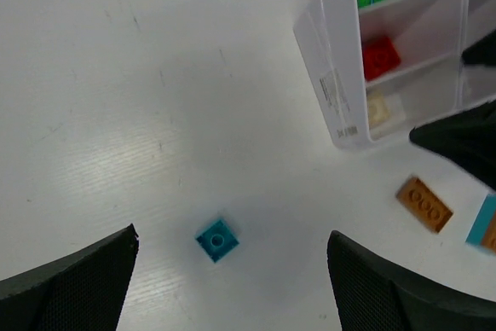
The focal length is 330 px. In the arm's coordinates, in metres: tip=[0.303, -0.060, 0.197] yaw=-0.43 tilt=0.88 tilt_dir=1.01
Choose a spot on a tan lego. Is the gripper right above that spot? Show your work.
Tan lego: at (416, 197)
Spot straight below the gripper: (208, 210)
Error right in the image ≈ 0.232 m
Error up in the image ≈ 0.017 m
Image right, in the arm's axes = (cos(yaw), sin(yaw)) = (cos(-0.43), sin(-0.43)) = (0.909, -0.417)
Image up, in the arm's axes = (-sin(yaw), cos(yaw)) = (0.417, 0.909)
Move = error right × image right + error up × image up = 0.232 × (0.909, -0.417) + 0.017 × (0.417, 0.909) = (0.218, -0.081) m
Target = tip + move = (0.303, -0.060) + (0.218, -0.081) = (0.521, -0.141) m
Length of the move = √(0.218² + (-0.081)²) = 0.233 m
Lined up (within 0.02 m)? 0.233 ≥ 0.02, so no
